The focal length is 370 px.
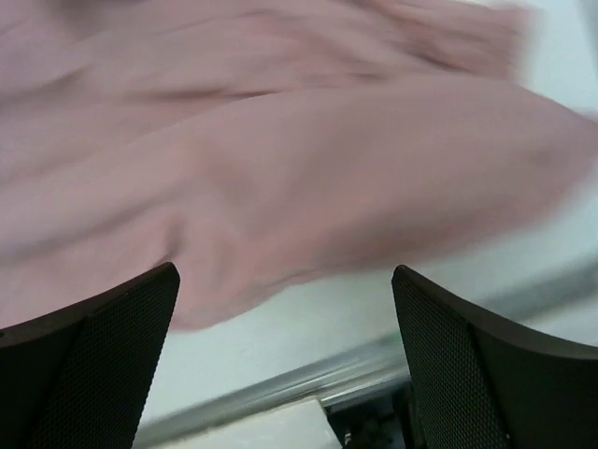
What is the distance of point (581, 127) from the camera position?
0.943ft

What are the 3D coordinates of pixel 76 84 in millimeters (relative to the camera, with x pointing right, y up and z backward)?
(-190, 124, -308)

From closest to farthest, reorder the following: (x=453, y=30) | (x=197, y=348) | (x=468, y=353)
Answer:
(x=468, y=353), (x=453, y=30), (x=197, y=348)

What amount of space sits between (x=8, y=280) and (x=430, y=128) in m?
0.431

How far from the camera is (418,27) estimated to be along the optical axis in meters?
0.276

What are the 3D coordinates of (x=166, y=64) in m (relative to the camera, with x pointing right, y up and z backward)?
(-0.109, 0.136, -0.298)

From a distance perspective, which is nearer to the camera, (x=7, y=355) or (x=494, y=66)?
(x=7, y=355)

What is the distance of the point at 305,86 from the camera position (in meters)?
0.294

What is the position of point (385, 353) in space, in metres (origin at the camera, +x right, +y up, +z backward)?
(0.084, -0.120, -0.357)

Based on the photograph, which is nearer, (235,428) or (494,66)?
(494,66)

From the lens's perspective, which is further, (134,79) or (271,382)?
(271,382)

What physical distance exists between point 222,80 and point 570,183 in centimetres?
29.9

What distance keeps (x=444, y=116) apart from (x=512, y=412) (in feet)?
0.885

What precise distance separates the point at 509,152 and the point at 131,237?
0.341 m

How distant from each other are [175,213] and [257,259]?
8.6cm

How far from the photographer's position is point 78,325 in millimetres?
84

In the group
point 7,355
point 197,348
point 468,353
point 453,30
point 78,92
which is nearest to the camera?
point 7,355

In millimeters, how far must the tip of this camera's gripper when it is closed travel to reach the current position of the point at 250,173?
184

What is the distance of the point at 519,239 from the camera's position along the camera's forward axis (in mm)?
315

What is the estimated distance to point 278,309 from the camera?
0.352 m

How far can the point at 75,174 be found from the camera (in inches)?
13.01

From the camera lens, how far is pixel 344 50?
11.21 inches

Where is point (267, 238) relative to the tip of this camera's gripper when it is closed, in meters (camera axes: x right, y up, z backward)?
(-0.022, 0.009, -0.184)

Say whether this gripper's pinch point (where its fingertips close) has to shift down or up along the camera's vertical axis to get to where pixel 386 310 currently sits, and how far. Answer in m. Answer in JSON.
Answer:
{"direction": "down", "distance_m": 0.059}

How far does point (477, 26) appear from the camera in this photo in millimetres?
274

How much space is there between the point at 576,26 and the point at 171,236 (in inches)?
14.42

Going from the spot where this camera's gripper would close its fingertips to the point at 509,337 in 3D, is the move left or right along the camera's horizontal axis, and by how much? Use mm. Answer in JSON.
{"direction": "right", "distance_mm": 51}
